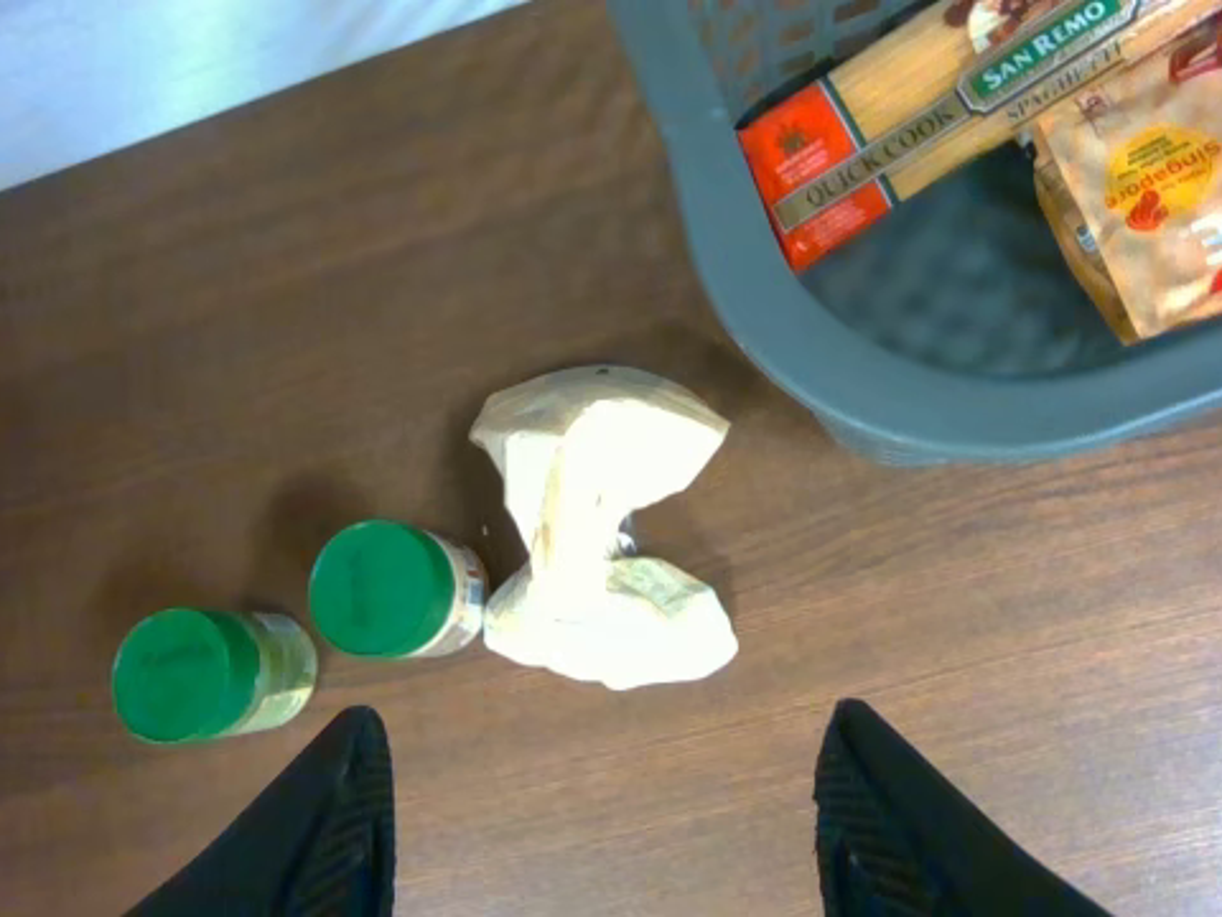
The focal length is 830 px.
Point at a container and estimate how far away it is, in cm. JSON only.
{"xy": [215, 666], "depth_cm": 40.1}
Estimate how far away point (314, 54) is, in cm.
55.6
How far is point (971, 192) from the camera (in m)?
0.450
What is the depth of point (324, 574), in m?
0.402
